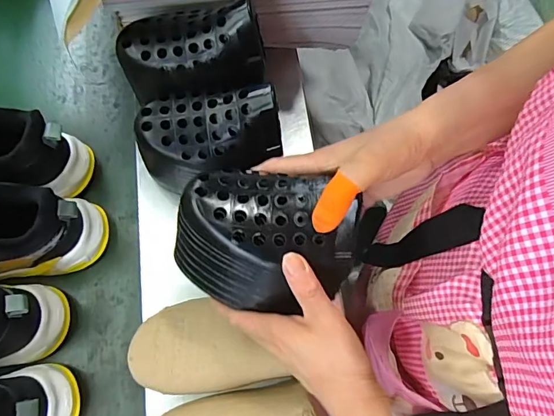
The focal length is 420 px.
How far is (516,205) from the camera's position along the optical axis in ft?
0.80

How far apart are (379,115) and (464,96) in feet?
2.06

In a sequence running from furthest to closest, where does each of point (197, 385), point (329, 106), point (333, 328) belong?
point (329, 106) > point (197, 385) > point (333, 328)

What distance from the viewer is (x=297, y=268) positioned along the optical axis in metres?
0.31

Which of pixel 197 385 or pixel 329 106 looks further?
pixel 329 106

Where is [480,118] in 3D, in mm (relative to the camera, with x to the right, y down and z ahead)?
(153, -67, 329)

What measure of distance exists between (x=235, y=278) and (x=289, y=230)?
0.06 metres

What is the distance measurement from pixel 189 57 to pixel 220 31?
0.04m

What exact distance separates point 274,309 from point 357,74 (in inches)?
28.21

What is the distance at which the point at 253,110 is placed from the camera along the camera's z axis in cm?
42.8

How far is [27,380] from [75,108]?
0.36 metres

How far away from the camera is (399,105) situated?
96.5 centimetres

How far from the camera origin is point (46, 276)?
509 mm

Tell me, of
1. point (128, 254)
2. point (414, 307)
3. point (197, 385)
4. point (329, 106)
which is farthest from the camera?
point (329, 106)

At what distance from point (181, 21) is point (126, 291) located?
32.0cm

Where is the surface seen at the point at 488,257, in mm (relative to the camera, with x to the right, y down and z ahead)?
(132, 31, 273)

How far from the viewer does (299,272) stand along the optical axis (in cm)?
31.2

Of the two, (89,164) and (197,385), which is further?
(89,164)

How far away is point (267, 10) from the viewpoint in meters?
0.54

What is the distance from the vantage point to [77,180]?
1.712ft

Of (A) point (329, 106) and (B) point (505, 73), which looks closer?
(B) point (505, 73)

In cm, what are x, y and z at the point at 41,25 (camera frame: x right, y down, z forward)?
(-36.6, -28.3, 63.8)

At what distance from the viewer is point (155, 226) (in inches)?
39.04
